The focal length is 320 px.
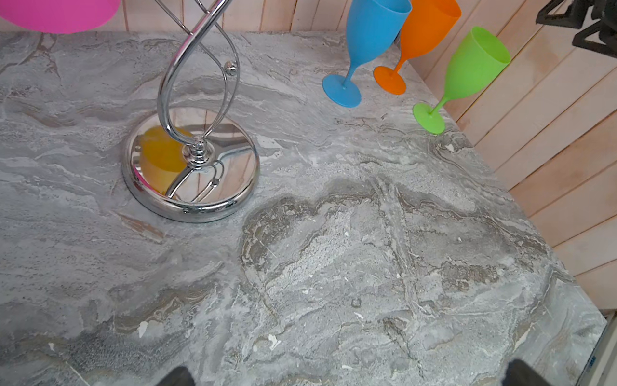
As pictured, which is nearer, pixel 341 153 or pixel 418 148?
pixel 341 153

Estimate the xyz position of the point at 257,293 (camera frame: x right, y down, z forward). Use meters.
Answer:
(-0.052, 0.101, 0.356)

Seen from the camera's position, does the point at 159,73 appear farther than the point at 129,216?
Yes

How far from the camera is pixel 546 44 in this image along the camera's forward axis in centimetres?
54.4

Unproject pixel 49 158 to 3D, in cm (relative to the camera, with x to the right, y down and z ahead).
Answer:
(-26.0, -3.2, 36.7)

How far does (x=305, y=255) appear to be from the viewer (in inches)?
15.57

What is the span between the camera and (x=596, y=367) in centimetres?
44.5

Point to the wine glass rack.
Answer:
[194, 204]

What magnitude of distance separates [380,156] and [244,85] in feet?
0.769

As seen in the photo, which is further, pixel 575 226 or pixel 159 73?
pixel 575 226

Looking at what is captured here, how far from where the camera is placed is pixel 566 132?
1.807 ft

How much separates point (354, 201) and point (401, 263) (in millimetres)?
103

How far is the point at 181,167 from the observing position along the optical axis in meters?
0.380

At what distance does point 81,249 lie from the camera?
0.332 meters

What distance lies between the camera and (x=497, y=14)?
599mm

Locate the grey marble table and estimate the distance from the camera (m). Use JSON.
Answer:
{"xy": [346, 272], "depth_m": 0.399}

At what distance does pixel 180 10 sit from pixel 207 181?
302mm

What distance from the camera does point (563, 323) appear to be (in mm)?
469

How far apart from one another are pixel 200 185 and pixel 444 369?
35.0cm
